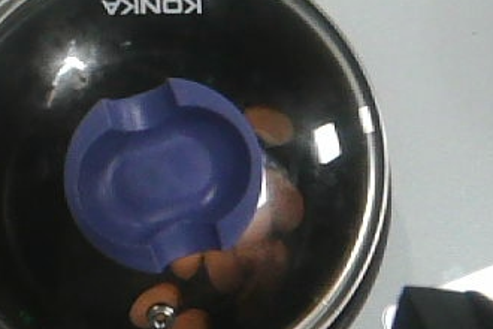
For a 4 centimeters opening, is the blue funnel-shaped knob seen at 165,175 narrow enough? Return a boolean. Answer: False
From the camera, how far is the blue funnel-shaped knob seen at 165,175 in cm? Roughly is fine. Just the number. Answer: 23
